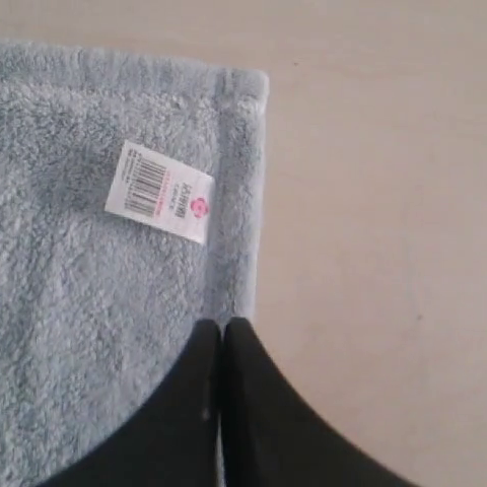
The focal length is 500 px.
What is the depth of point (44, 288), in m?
0.197
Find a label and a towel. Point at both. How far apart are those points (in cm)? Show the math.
Label: at (159, 194), depth ≈ 21.0 cm
Towel: at (26, 305), depth ≈ 19.5 cm
Offset in the image plane ≈ 6.6 cm
Depth offset = 21.0 - 19.5 = 1.5 cm
Straight-line distance = √(offset in the image plane² + depth offset²) = √(6.6² + 1.5²) = 6.8 cm
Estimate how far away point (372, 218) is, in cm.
24.1
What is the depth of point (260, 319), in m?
0.218
